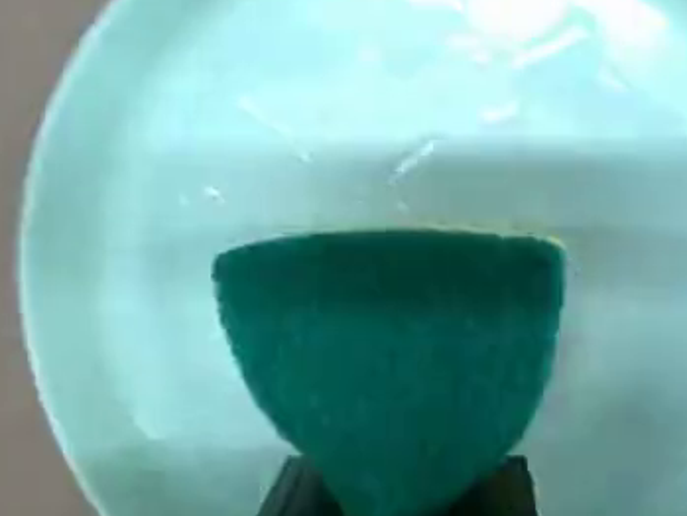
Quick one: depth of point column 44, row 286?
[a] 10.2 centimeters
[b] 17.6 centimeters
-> b
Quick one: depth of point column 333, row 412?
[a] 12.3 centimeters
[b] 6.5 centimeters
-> a
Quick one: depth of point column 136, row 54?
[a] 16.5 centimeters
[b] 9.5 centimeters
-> a
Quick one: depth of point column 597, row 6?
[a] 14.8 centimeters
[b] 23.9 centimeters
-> a
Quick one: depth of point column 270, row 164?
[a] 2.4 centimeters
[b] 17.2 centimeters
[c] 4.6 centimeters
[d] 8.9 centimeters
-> b
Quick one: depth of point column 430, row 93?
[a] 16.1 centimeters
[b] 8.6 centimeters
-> a
